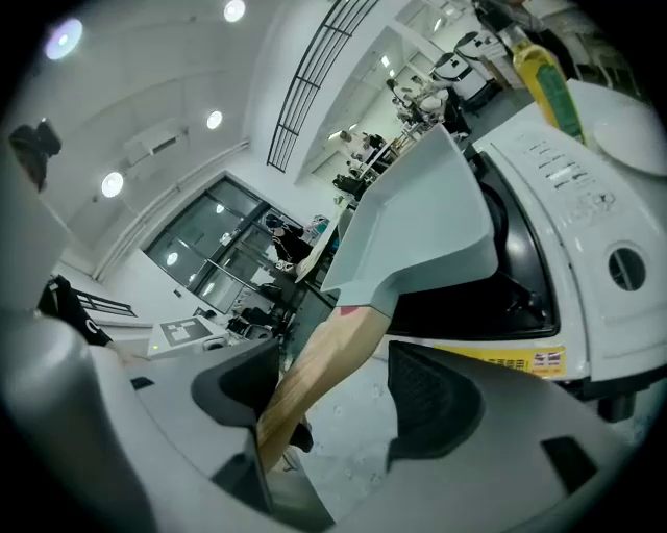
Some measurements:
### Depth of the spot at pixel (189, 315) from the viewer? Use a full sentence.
Measured from the camera, the spot at pixel (189, 315) is 2.78 meters away.

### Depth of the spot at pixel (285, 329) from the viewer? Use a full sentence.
Measured from the camera, the spot at pixel (285, 329) is 3.53 meters away.

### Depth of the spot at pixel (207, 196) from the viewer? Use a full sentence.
Measured from the camera, the spot at pixel (207, 196) is 4.24 meters away.

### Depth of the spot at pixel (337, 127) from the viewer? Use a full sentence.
Measured from the camera, the spot at pixel (337, 127) is 4.61 meters away.

